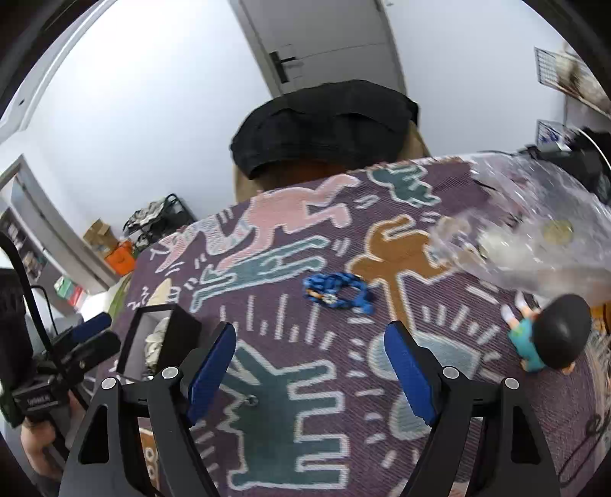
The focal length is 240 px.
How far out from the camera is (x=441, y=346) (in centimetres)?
19.5

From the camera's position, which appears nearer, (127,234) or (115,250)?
(127,234)

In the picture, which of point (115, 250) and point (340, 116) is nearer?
point (340, 116)

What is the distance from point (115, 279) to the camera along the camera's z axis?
2.08 metres

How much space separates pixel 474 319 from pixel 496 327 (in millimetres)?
28

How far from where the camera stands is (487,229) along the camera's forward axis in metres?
0.22

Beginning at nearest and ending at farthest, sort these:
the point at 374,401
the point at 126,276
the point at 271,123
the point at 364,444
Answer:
the point at 364,444 < the point at 374,401 < the point at 271,123 < the point at 126,276

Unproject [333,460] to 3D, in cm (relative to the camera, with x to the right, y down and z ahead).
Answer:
(2.2, 17.8, 15.6)

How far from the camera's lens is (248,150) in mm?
531

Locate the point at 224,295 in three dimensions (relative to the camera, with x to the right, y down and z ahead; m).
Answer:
(-0.127, 0.048, 0.335)

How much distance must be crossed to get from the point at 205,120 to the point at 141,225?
997 millimetres

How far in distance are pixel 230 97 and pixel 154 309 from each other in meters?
1.49

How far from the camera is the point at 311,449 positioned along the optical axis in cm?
16.9

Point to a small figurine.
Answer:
[550, 332]

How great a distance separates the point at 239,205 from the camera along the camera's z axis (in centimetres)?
43.8

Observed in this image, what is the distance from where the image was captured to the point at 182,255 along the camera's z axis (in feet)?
1.48

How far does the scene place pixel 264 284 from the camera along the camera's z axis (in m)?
0.32

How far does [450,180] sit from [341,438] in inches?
15.79

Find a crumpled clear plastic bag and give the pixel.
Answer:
(535, 233)
